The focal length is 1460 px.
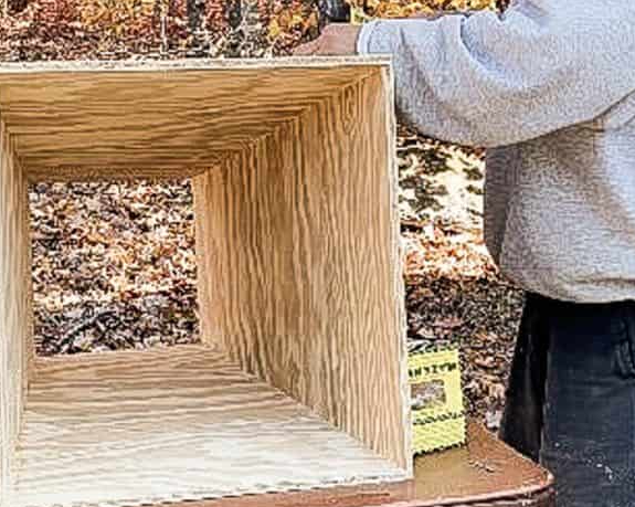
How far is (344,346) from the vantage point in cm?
189

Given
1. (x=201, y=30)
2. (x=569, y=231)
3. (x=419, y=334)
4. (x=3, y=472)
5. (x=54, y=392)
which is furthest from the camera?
(x=201, y=30)

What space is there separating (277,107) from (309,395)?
0.42 metres

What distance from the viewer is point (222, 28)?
922cm

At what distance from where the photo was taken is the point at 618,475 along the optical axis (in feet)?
6.09

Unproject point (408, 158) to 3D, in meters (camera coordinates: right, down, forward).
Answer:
(0.41, -0.43, 6.55)

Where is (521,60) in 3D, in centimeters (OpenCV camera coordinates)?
(22, -21, 158)

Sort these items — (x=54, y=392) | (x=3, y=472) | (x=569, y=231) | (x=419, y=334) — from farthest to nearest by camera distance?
(x=419, y=334), (x=54, y=392), (x=569, y=231), (x=3, y=472)

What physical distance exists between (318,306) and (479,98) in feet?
1.68

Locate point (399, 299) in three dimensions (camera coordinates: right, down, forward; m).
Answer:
(0.09, 0.05, 1.61)

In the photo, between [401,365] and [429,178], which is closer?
[401,365]

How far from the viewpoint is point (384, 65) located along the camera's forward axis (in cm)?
158

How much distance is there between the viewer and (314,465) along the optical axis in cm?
170

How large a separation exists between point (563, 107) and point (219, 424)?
678mm

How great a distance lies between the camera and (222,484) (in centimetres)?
161

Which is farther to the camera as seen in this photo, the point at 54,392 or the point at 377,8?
the point at 377,8

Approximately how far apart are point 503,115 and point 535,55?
0.08 meters

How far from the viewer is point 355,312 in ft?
5.94

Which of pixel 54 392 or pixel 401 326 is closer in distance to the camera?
pixel 401 326

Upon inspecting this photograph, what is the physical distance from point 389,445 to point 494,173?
1.54 feet

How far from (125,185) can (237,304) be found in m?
4.90

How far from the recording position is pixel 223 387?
2.36 m

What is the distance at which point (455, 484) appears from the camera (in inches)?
64.2
